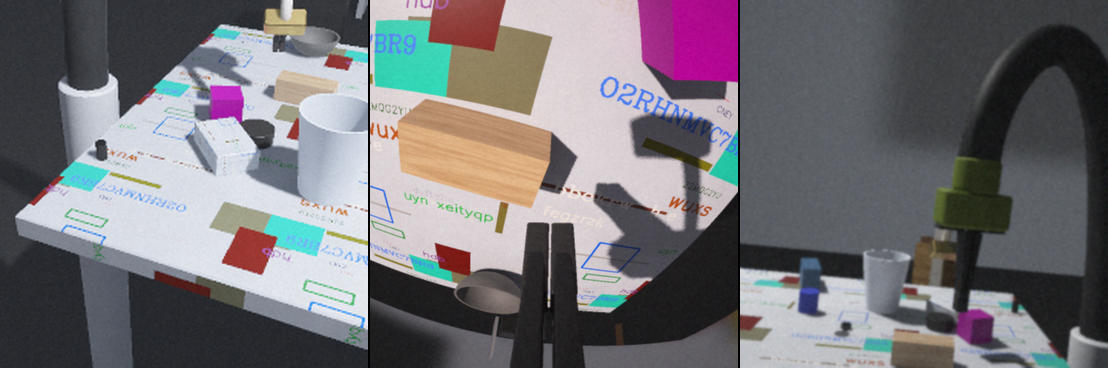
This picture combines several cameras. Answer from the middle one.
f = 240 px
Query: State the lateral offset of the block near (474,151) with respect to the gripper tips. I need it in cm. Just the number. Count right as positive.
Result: -4.0
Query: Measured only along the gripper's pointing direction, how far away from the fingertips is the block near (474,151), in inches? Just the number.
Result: 1.7
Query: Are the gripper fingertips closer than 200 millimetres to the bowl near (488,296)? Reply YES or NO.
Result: NO
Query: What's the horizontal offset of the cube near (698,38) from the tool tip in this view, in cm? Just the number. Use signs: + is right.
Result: 5.9
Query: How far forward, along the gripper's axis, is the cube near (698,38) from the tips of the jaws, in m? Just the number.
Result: 0.033
